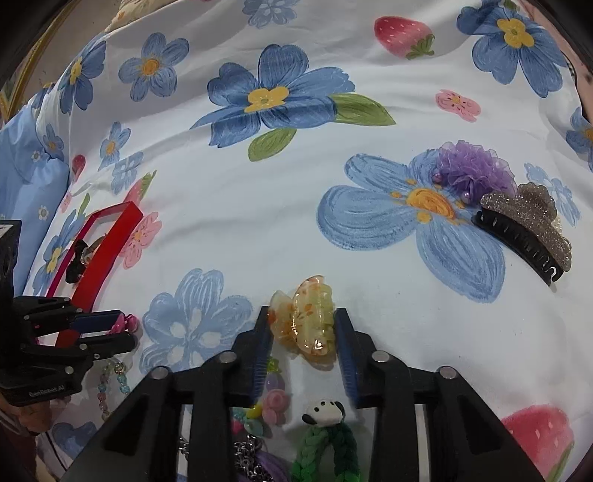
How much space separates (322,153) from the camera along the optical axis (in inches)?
8.88

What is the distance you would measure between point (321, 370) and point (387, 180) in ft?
0.52

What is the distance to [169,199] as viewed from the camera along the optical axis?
251 millimetres

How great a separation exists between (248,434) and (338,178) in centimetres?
20.2

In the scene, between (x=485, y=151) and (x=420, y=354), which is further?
(x=485, y=151)

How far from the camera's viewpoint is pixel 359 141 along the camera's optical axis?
0.756ft

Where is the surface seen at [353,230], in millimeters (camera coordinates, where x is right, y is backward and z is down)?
(38, -153, -7)

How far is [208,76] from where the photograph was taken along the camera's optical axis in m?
0.35

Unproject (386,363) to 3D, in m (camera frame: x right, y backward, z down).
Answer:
(0.032, -0.069, 0.043)

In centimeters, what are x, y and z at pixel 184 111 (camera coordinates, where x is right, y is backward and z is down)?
(-22.7, -37.8, -26.7)

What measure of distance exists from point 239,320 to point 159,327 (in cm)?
7.4

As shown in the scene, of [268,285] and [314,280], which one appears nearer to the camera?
[314,280]

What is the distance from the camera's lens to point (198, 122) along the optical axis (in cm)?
36.0

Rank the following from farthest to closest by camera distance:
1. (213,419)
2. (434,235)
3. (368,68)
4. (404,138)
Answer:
(368,68) → (404,138) → (434,235) → (213,419)

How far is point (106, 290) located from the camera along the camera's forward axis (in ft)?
0.64

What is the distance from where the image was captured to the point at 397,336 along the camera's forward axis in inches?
4.24

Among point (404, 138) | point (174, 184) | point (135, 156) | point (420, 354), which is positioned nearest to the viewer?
point (420, 354)

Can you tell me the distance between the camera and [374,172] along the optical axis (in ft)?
0.64

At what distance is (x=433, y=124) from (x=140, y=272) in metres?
0.38

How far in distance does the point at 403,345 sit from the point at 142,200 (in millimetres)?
352

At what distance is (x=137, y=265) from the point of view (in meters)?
0.20

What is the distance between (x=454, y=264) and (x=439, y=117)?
244mm

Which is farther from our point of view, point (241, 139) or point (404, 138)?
point (241, 139)
